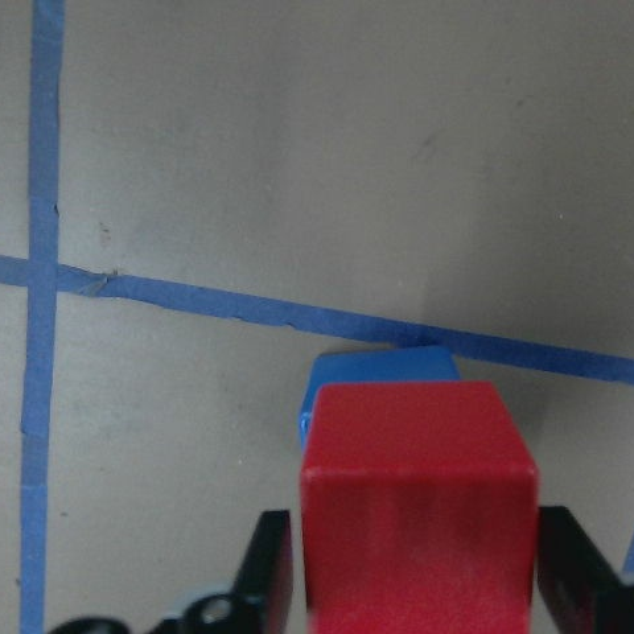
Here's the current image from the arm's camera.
**Question:** How far to the left or right of where the gripper is pointing is the blue block at (431, 362)?
**Answer:** 0.9 centimetres right, more or less.

**Question:** From this vantage point, how far off is the blue block at (431, 362)?
**Answer:** Roughly 20.4 centimetres.

**Question:** To point directly at the red block at (419, 474), which way does the arm need to shift in the wrist camera view, upward or downward?
**Answer:** Up in the wrist-cam view.

